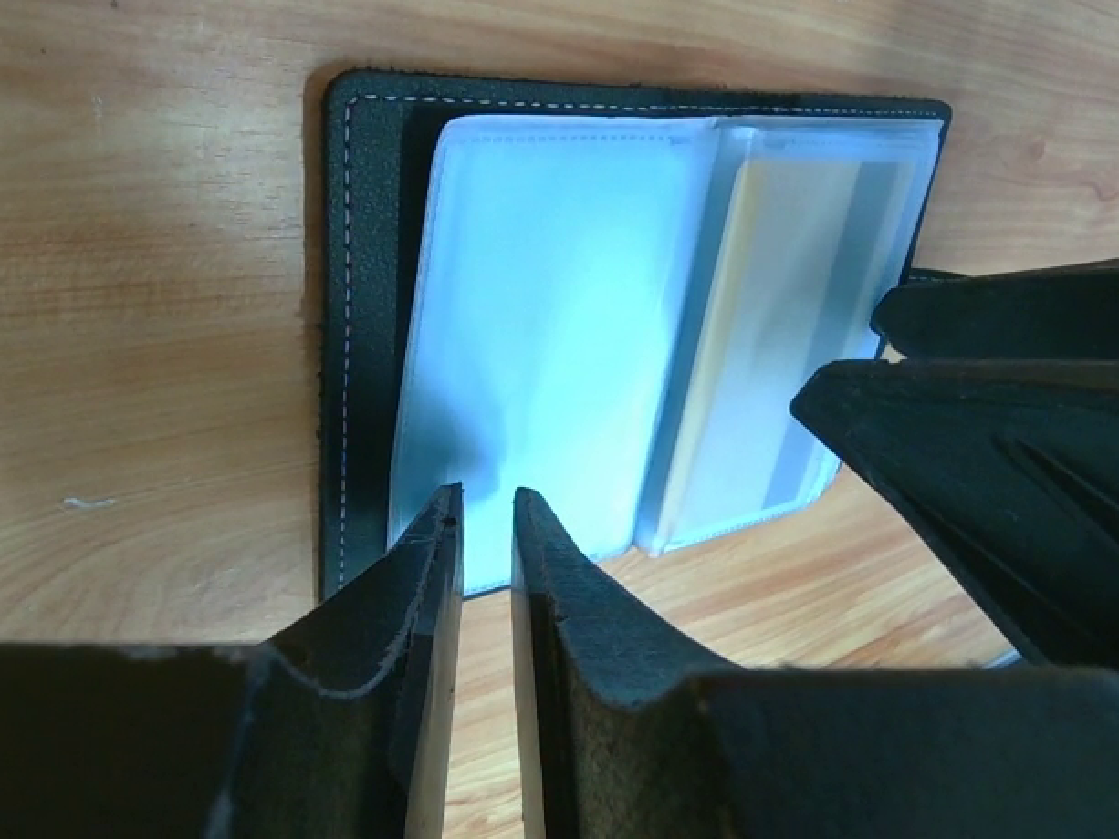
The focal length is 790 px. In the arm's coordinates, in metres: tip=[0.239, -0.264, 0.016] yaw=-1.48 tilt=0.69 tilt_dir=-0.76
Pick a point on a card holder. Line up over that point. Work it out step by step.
Card holder: at (533, 400)
Going straight down, the gripper lands at: (458, 477)
Offset right in the image: about 0.011 m
Offset up in the image: about 0.018 m
Image right, in the arm's axes = (cos(yaw), sin(yaw)) = (cos(-1.48), sin(-1.48)) = (0.091, -0.996)
Image up, in the arm's axes = (-sin(yaw), cos(yaw)) = (0.996, 0.091)
Move = offset right * image right + offset up * image up = 0.011 * (0.091, -0.996) + 0.018 * (0.996, 0.091) = (0.019, -0.009) m
Goal = tip + move = (0.239, -0.264) + (0.019, -0.009) = (0.258, -0.273) m
Distance to move = sqrt(0.019^2 + (-0.009)^2) = 0.021 m
Lined up before moving (within 0.02 m)? 0.021 >= 0.02, so no
